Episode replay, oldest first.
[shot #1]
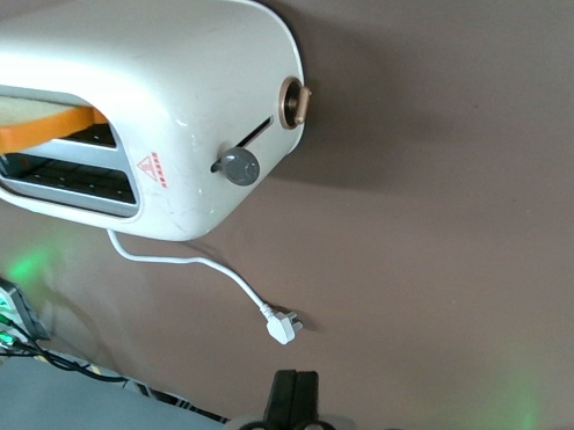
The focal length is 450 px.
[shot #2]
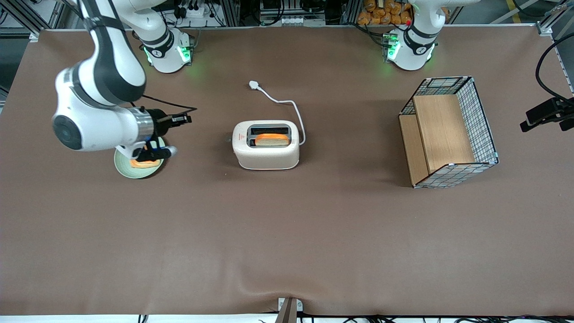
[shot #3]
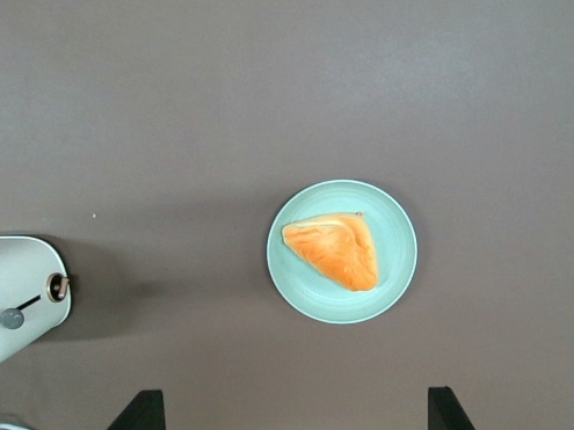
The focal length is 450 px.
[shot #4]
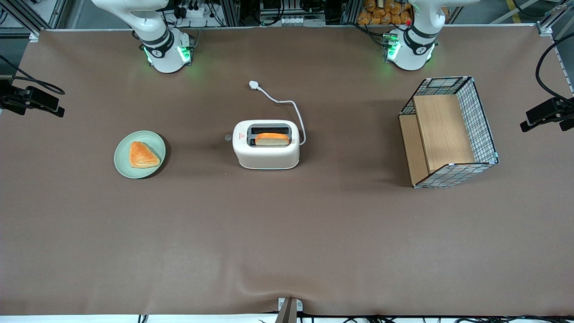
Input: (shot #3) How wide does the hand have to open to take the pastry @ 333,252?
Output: Around 0.095m.
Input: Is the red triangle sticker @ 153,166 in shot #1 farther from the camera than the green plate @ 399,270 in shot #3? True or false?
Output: False.
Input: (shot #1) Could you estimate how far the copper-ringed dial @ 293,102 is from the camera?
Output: Around 0.340m.
